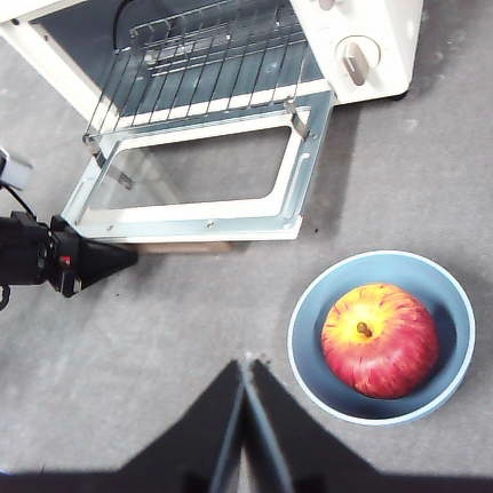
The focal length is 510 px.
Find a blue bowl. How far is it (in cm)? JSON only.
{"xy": [382, 268], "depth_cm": 37.0}
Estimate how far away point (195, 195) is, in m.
0.560
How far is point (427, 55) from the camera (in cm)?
50.4
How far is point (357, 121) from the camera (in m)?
0.505
